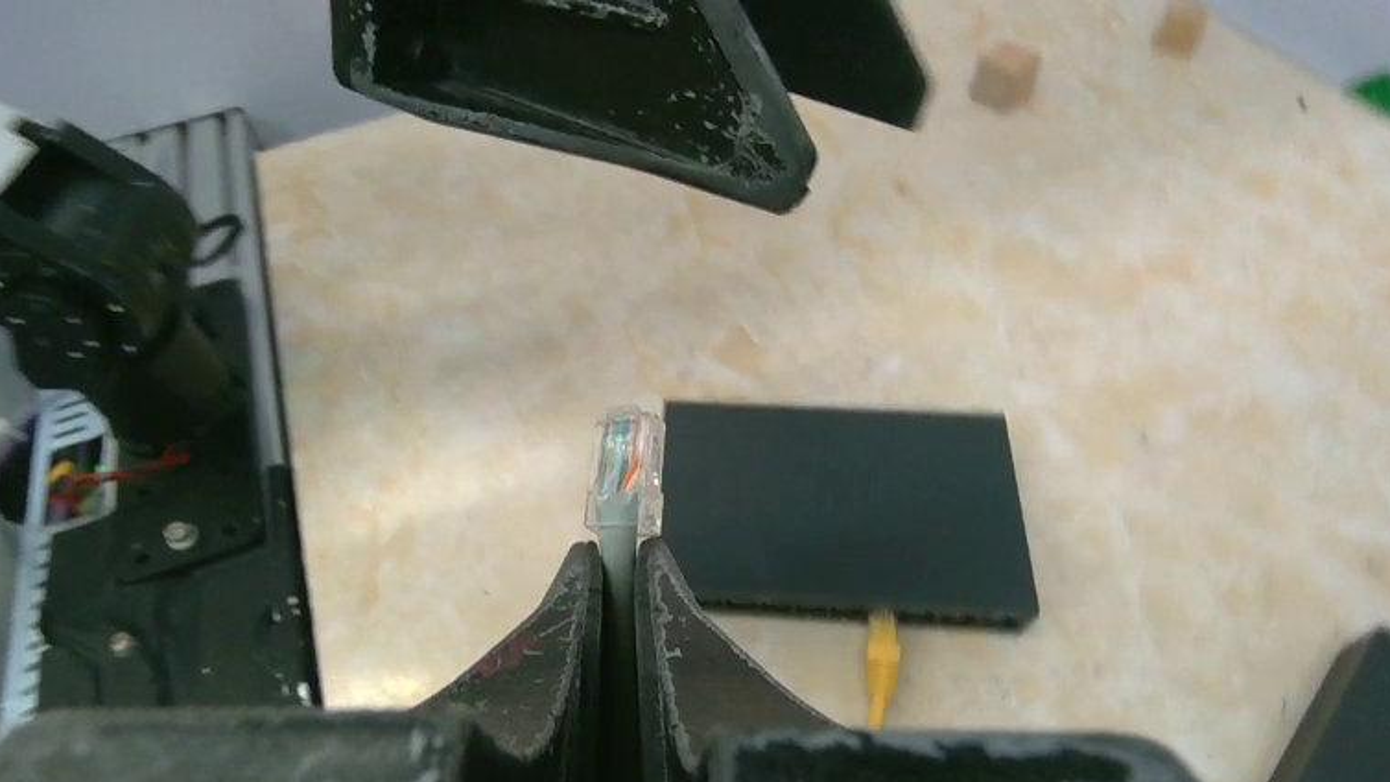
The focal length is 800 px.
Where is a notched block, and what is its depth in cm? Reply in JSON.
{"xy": [1001, 87], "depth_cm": 53.2}
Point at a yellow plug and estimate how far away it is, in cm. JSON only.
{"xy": [883, 650], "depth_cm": 31.6}
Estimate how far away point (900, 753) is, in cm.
3.3
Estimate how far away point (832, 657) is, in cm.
33.2
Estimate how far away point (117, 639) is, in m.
0.351
